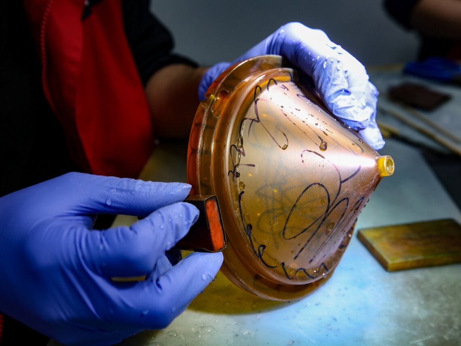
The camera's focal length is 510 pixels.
How about the amber translucent chamber part, does it exceed 0.07 m across?
A. Yes
B. No
Answer: A
The amber translucent chamber part is how far from the camera?
A. 0.17 m
B. 0.09 m
C. 0.05 m
D. 0.32 m
Answer: D
If I'm looking through this camera, how far away is the orange sanding block at (x=423, y=244)?
A. 2.16 m
B. 1.26 m
C. 0.43 m
D. 0.73 m
Answer: C
